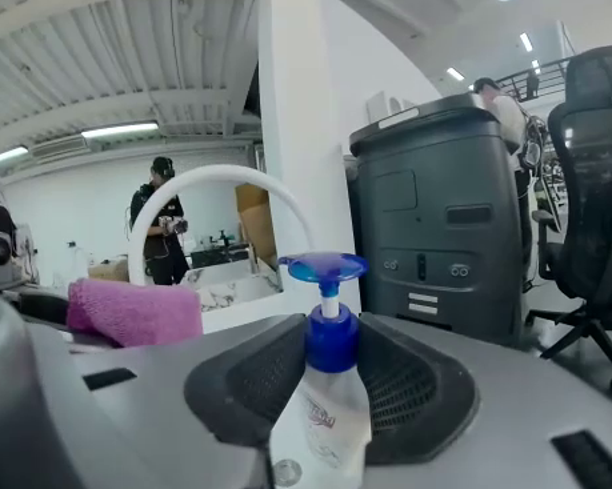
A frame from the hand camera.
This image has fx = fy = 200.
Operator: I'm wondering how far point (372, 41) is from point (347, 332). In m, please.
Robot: ~2.98 m
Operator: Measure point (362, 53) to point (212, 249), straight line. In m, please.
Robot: Somewhere around 2.51 m.
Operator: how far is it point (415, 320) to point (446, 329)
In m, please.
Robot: Close to 0.11 m.
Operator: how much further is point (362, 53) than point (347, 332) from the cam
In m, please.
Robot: That's about 1.46 m.
